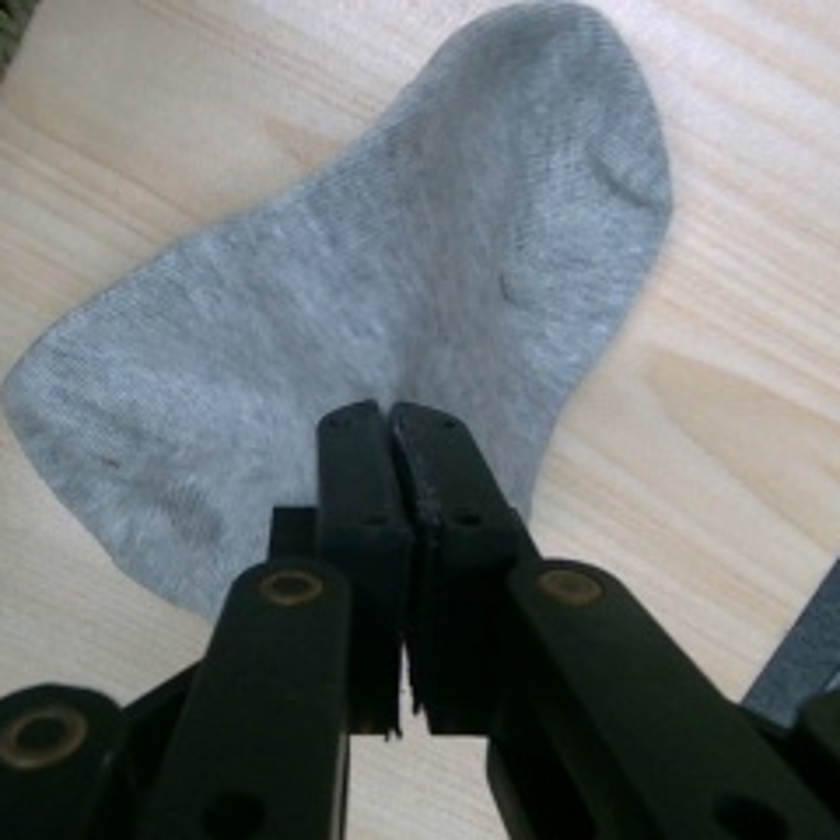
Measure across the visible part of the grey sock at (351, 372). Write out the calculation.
Physical size ~ 13.4 cm
Edges: (109, 549), (659, 150)
Apparent size = sqrt((659 - 109)**2 + (549 - 150)**2) = 679 px
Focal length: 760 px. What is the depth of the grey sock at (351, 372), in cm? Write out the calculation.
Distance from the camera = focal length * physical size / apparent size = 760 * 13.4 / 679 = 15.0 cm
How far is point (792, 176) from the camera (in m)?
0.15
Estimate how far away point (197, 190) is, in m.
0.15
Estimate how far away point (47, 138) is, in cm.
14.6
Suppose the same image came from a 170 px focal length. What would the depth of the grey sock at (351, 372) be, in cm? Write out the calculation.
Distance from the camera = focal length * physical size / apparent size = 170 * 13.4 / 679 = 3.4 cm
